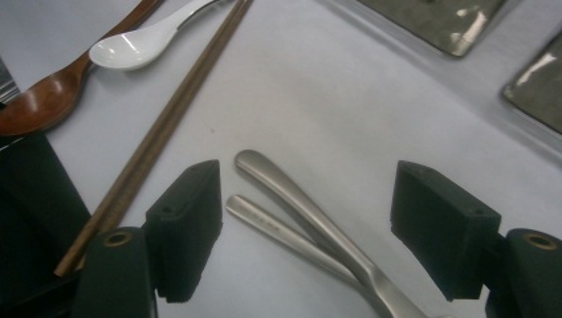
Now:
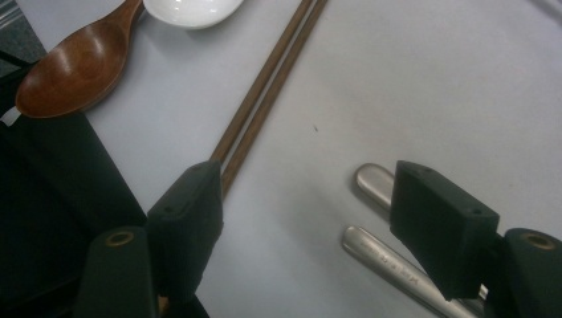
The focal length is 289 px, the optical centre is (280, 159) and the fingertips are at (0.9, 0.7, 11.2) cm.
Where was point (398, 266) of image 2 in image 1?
[265, 220]
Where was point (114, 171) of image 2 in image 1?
[63, 175]
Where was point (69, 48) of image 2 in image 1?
[37, 90]
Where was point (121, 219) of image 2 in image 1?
[64, 216]
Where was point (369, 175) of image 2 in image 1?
[247, 158]
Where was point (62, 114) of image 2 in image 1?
[28, 132]
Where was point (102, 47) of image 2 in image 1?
[62, 87]
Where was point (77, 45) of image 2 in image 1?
[43, 88]
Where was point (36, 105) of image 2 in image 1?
[8, 127]
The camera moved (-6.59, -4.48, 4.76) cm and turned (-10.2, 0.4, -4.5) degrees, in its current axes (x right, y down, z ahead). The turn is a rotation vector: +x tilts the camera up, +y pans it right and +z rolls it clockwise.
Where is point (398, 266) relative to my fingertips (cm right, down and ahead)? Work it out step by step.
In image 1: (265, 220)
Lens distortion: small
Without the rotation = (265, 220) rotated by (10.2, -0.4, 4.5) degrees = (261, 166)
Disparity in x = 261 − 398 = -137 px
Pixels from centre = 261 − 280 = -19 px
Depth = (focal length × move right − pixels from centre × move ahead) ÷ disparity = (289 × (-6.59) − (-19) × 4.76) ÷ (-137) = (-1904.51 − (-90.44)) ÷ (-137) = -1814.07 ÷ (-137) = 13.2 cm
Right of the camera = (x − centre x) × depth ÷ focal length = (398 − 280) × 13.2 ÷ 289 = 5.4 cm
Down from the camera = (y − centre y) × depth ÷ focal length = (266 − 159) × 13.2 ÷ 289 = 4.9 cm
Offset = (right, down, depth) − fingertips = (5.4, 4.9, 13.2) − (0.9, 0.7, 11.2) = (4.5, 4.2, 2.0) cm
Would the fingertips close on that exact spot? no
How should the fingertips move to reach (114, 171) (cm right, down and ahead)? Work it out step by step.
In image 1: (63, 175)
Lens distortion: small
Without the rotation = (63, 175) rotated by (10.2, -0.4, 4.5) degrees = (59, 106)
Disparity in y = 106 − 171 = -65 px
Pixels from centre = 106 − 159 = -53 px
Depth = (focal length × move down − pixels from centre × move ahead) ÷ disparity = (289 × (-4.48) − (-53) × 4.76) ÷ (-65) = (-1294.72 − (-252.28)) ÷ (-65) = -1042.44 ÷ (-65) = 16.0 cm
Right of the camera = (x − centre x) × depth ÷ focal length = (114 − 280) × 16.0 ÷ 289 = -9.2 cm
Down from the camera = (y − centre y) × depth ÷ focal length = (171 − 159) × 16.0 ÷ 289 = 0.7 cm
Offset = (right, down, depth) − fingertips = (-9.2, 0.7, 16.0) − (0.9, 0.7, 11.2) = (-10.1, 0.0, 4.8) cm
Would the fingertips close on that exact spot? no
